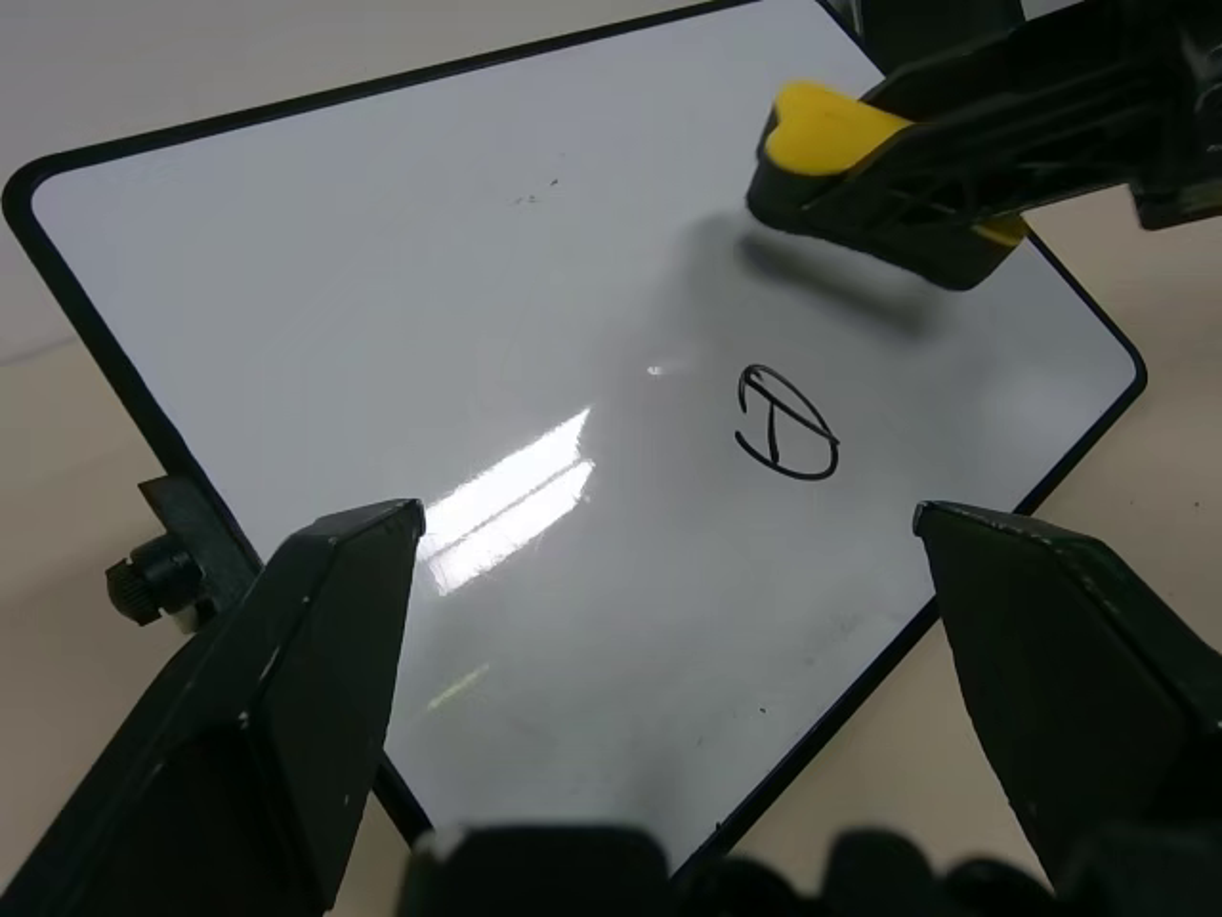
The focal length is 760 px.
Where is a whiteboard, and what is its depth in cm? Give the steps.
Pixel: (485, 295)
Endpoints: (339, 97), (861, 673)
Apparent size = √((861 - 339)² + (673 - 97)²) = 777 px
Real size ≈ 19.6 cm
Depth = focal length · real size / apparent size = 760 · 19.6 / 777 = 19.2 cm
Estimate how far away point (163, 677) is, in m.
0.064
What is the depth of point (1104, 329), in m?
0.274
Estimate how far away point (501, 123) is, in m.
0.211
